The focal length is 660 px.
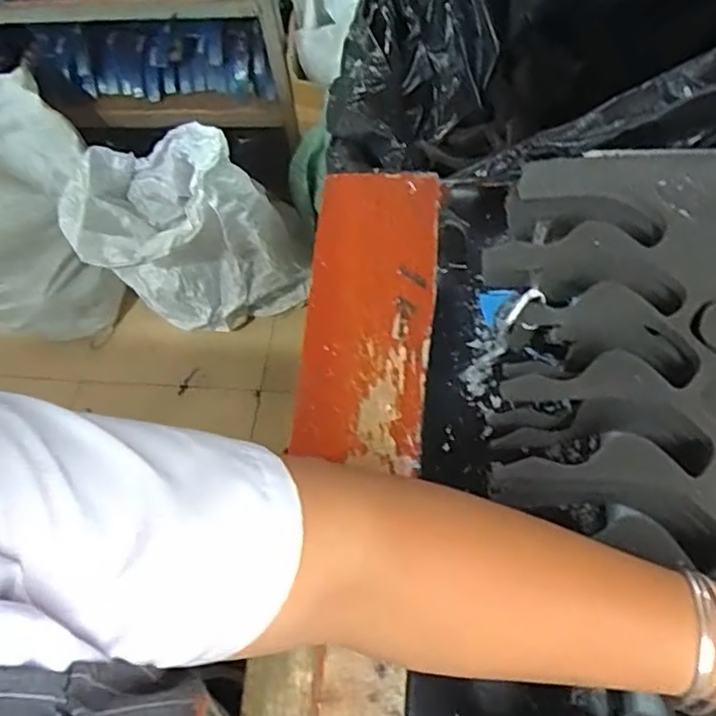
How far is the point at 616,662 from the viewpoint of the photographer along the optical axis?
0.306 meters

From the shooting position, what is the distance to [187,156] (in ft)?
4.344

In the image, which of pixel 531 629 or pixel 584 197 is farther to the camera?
pixel 584 197

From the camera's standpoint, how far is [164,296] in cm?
158.5

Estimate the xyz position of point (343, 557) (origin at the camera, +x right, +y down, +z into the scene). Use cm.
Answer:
(-0.7, 9.4, 31.1)

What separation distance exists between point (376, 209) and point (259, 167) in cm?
124.8

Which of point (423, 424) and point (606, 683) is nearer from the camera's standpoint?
point (606, 683)

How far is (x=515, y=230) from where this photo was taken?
55.1 cm

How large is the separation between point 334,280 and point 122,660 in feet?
1.279

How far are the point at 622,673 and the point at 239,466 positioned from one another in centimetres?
20.4

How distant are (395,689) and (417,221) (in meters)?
0.385

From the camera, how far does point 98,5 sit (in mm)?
1091

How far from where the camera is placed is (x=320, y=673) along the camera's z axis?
0.437 meters

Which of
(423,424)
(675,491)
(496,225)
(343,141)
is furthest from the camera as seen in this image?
(343,141)

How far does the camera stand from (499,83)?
100.9 cm

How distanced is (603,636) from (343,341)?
0.312 metres

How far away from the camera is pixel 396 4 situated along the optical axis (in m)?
0.970

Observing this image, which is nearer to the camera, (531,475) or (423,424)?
(531,475)

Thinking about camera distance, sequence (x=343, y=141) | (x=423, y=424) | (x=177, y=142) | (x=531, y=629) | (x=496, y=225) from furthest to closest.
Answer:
(x=177, y=142)
(x=343, y=141)
(x=496, y=225)
(x=423, y=424)
(x=531, y=629)

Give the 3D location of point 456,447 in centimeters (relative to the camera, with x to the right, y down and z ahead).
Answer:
(7.6, 7.0, 51.1)

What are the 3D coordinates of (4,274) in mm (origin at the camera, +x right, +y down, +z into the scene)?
(-764, -181, 1430)

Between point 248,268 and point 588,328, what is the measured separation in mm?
1217

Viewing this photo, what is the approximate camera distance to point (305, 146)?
1.346 metres
